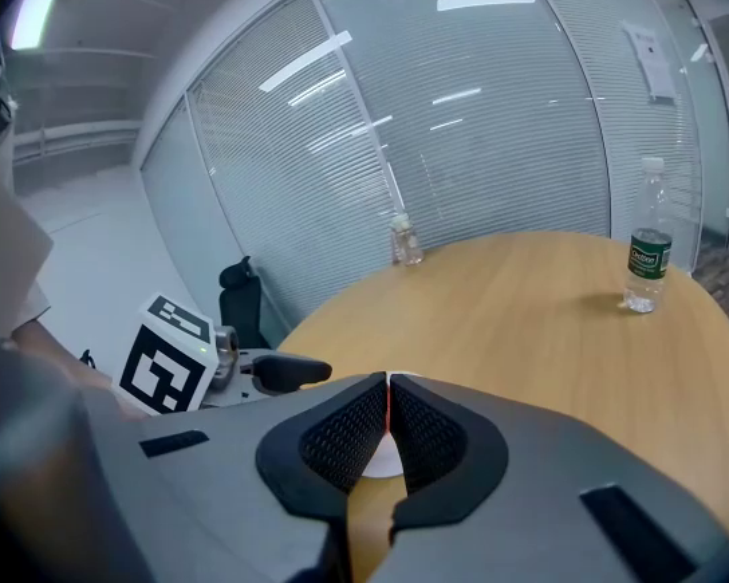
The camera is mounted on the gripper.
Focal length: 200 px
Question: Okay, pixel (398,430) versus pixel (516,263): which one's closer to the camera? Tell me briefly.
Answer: pixel (398,430)

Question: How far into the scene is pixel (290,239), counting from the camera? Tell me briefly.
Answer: About 108.3 cm.

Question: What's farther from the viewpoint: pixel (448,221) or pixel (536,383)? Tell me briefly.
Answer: pixel (448,221)

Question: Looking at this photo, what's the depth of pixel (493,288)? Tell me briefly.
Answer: Pixel (493,288) sits about 38.5 cm away.

